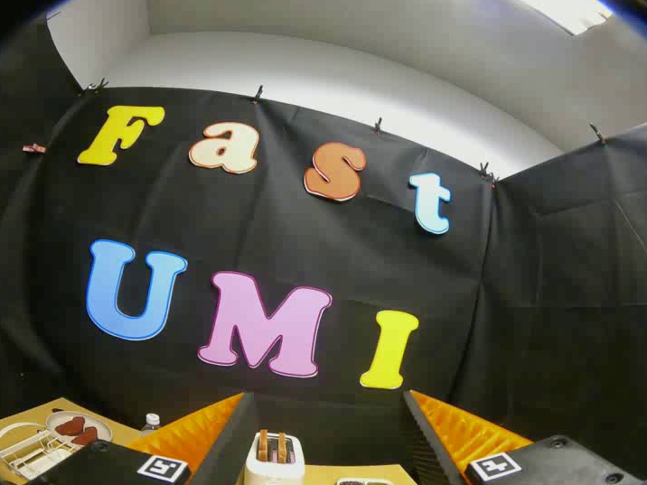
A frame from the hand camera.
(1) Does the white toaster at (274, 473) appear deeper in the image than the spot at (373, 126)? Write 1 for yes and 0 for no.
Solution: 0
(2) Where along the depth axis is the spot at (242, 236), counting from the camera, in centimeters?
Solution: ~85.5 centimeters
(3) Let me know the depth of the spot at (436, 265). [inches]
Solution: ~39.8 inches
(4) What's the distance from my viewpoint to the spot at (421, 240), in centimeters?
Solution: ~102.5 centimeters
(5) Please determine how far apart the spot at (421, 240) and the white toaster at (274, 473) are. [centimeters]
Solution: ~93.2 centimeters
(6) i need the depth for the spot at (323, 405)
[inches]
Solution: ~29.8 inches
